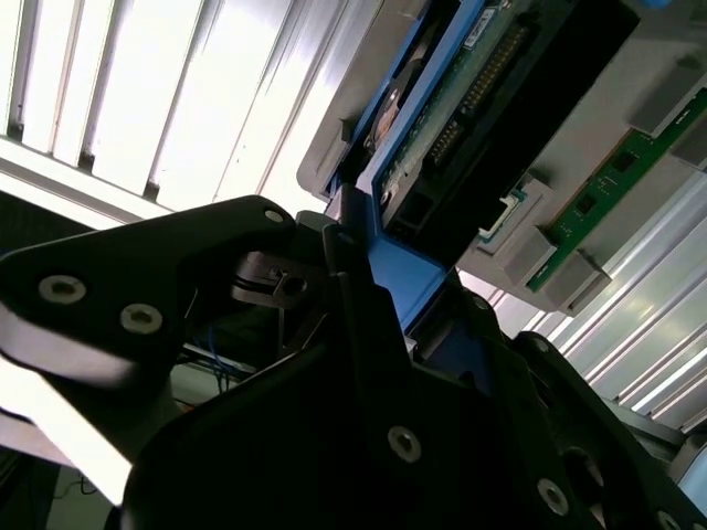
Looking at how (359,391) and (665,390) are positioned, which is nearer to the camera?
(359,391)

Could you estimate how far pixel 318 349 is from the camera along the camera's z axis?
0.085 m

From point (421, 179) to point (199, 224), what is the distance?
57 mm

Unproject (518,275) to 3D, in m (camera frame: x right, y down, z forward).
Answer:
(0.104, 0.008, 0.272)

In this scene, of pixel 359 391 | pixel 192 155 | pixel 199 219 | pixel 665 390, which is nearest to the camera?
pixel 359 391

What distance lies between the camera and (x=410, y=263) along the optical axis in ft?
0.398

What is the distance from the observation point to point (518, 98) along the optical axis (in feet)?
0.323

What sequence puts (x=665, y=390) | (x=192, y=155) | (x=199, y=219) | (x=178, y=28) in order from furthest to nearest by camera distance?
(x=665, y=390)
(x=192, y=155)
(x=178, y=28)
(x=199, y=219)

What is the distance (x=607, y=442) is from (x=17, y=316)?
113 mm

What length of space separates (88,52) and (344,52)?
0.135 m

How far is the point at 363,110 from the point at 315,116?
2.9cm

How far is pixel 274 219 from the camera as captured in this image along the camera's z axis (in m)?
0.109

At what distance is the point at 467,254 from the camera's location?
280 millimetres

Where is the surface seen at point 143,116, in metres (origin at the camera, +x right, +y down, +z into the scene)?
(-0.119, -0.083, 0.246)

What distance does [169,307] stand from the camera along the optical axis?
7.1 cm

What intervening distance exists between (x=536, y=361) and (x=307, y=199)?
18.7 centimetres

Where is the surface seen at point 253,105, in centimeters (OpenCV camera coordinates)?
(-5.5, -8.8, 24.3)

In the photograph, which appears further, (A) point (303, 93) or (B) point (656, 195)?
(B) point (656, 195)

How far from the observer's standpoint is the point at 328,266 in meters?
0.105

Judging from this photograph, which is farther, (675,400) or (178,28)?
(675,400)

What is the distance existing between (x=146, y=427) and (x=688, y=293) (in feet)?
1.197

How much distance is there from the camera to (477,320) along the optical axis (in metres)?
0.113

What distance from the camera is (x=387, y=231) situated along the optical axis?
0.406 ft
